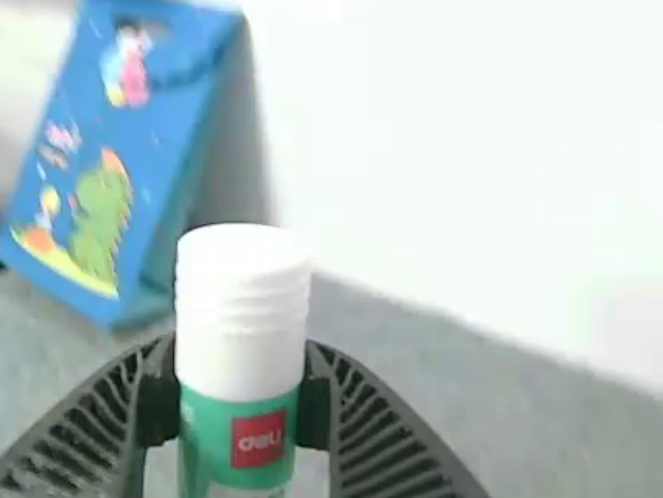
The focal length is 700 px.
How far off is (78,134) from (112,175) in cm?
6.3

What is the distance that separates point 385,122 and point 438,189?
60 mm

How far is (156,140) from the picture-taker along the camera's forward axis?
54.6 centimetres

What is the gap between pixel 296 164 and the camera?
568mm

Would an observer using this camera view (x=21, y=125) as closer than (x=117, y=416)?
No

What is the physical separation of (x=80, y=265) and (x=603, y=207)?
15.46 inches

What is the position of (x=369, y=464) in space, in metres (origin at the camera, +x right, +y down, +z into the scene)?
(0.005, 0.029, 0.096)

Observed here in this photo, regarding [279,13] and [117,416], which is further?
[279,13]

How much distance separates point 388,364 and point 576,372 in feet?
0.40

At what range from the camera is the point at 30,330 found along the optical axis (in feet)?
1.82

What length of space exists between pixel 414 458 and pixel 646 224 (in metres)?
0.37

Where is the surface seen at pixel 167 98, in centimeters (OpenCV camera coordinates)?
(-13.0, -11.9, 54.5)

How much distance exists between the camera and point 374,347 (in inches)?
20.18

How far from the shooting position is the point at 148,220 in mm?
537

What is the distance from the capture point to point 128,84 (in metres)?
0.57

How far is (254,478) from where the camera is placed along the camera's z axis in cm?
11.8

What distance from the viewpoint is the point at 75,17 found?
66.6 cm

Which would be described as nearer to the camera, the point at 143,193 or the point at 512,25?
the point at 512,25

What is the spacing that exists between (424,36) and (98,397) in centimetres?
39.5

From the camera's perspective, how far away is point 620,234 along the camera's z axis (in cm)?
43.6

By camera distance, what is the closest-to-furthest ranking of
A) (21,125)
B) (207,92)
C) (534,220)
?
(534,220)
(207,92)
(21,125)

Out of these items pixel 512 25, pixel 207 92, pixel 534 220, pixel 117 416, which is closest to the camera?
pixel 117 416

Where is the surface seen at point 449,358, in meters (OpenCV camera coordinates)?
(0.081, 0.076, 0.499)
